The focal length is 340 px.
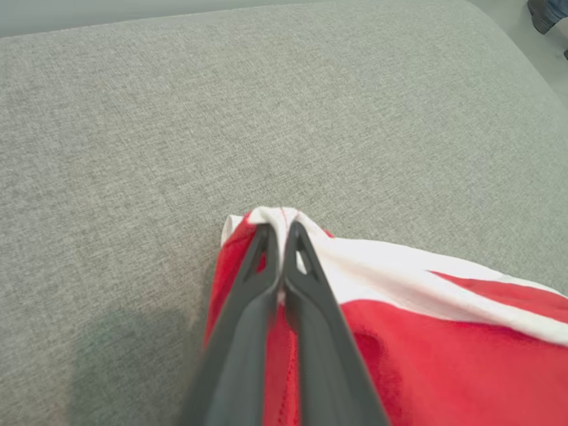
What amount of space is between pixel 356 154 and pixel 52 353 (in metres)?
0.165

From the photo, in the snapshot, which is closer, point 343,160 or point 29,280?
point 29,280

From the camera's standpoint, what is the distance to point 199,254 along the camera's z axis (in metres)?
0.132

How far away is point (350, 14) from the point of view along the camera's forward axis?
0.862 feet

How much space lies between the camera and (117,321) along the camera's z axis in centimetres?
11.2

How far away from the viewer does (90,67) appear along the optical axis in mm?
156

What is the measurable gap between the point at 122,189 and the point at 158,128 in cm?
3.6

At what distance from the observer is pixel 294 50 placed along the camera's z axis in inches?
8.42

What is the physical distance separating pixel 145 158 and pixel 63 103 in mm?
45

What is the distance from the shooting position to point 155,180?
0.457ft

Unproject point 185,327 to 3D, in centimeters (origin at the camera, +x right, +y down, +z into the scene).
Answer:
(-3.5, 4.2, 11.9)

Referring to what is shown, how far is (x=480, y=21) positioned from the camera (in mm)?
372

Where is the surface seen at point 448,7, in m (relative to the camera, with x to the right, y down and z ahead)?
(0.172, -0.215, 0.351)

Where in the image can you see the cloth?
(482, 374)

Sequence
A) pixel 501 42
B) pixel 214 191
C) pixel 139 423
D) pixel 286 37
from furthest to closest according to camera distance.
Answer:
pixel 501 42
pixel 286 37
pixel 214 191
pixel 139 423

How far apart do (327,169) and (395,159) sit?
5.1cm

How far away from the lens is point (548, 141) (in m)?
0.307

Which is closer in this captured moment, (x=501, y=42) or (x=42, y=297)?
(x=42, y=297)
